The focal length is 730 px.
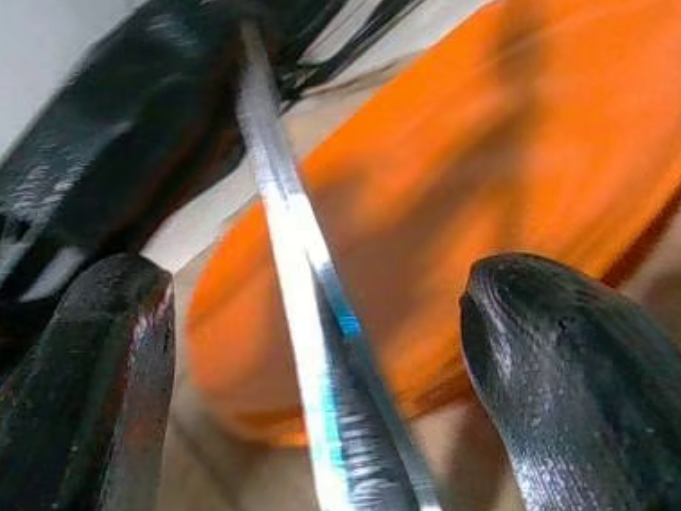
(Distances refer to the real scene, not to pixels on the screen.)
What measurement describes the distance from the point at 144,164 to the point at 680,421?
3.78 inches

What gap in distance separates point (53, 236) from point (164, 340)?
47 millimetres

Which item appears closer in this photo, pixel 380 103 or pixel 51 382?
pixel 51 382

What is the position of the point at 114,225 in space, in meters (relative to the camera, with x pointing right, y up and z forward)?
(-0.043, 0.006, 0.132)

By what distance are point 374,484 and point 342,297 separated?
33 mm

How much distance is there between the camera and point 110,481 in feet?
0.209

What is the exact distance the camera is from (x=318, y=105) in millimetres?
481

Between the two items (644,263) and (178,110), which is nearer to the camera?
(178,110)

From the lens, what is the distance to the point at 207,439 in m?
0.239

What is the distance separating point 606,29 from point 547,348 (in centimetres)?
19.3

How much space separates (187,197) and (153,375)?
64 millimetres

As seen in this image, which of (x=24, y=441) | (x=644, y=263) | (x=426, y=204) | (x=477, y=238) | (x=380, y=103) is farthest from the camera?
(x=380, y=103)

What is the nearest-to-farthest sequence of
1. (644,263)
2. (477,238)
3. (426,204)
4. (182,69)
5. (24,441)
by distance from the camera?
1. (24,441)
2. (182,69)
3. (644,263)
4. (477,238)
5. (426,204)

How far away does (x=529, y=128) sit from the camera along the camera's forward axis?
240mm

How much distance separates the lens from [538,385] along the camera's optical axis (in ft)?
0.274

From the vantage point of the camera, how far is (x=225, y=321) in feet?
1.022

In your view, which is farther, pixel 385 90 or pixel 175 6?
pixel 385 90

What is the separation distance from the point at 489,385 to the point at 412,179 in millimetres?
193

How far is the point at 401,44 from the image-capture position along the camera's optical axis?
1.489 ft

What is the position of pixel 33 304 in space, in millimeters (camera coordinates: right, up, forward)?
(-58, -9, 131)

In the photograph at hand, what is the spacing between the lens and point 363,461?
13.0 cm

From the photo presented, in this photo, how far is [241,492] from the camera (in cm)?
20.2

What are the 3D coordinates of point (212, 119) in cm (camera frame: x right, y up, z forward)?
(-2.5, 2.6, 13.6)
